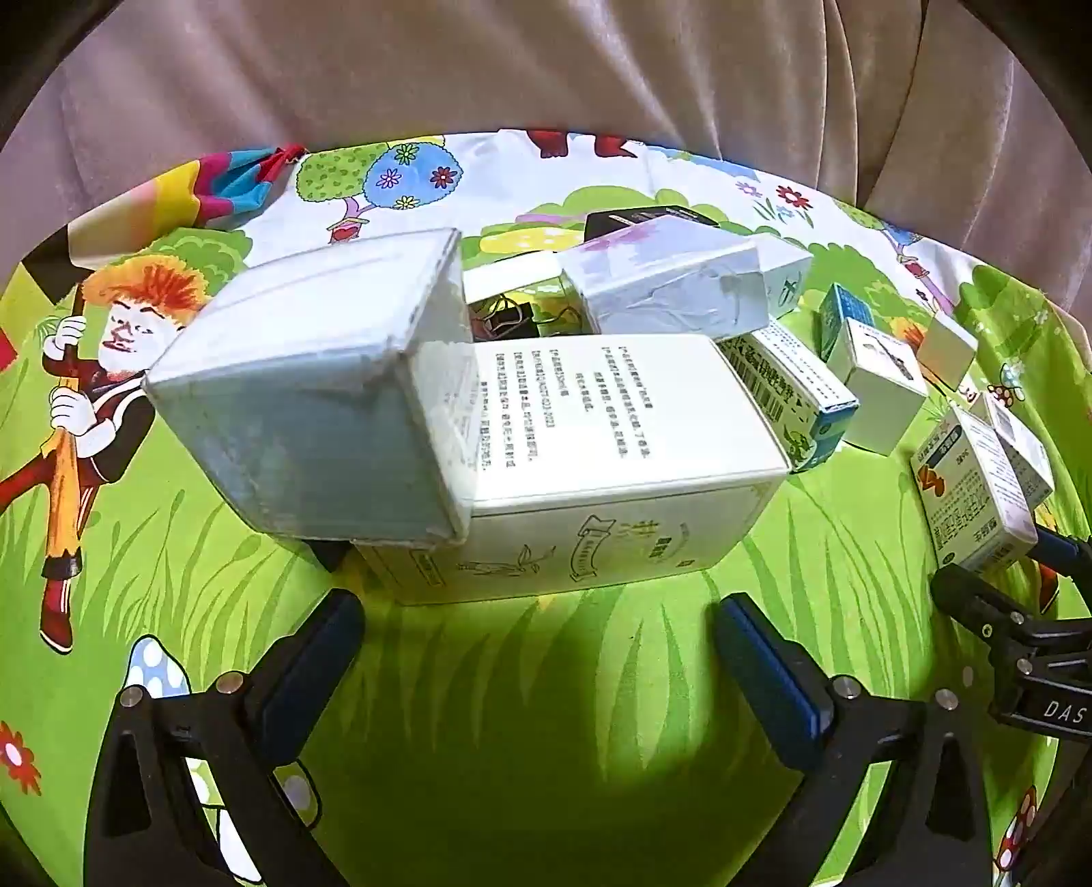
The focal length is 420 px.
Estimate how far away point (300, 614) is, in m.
0.11
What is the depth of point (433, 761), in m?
0.09
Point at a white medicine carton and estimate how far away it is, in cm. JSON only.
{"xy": [631, 460], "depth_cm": 8.1}
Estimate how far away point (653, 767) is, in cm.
8.6
